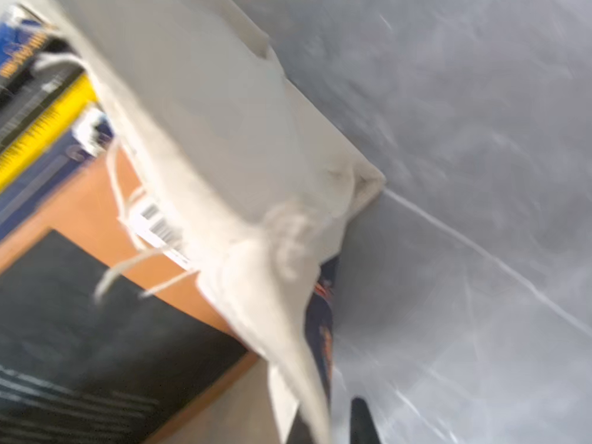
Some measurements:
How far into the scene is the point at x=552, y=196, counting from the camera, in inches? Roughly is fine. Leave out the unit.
9
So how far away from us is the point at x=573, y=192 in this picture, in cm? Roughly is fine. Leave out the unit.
23
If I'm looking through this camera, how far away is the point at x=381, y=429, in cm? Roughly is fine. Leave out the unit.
24
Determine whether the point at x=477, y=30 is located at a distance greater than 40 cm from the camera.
no
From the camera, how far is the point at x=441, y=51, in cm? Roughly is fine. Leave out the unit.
28
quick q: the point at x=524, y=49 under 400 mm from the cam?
yes
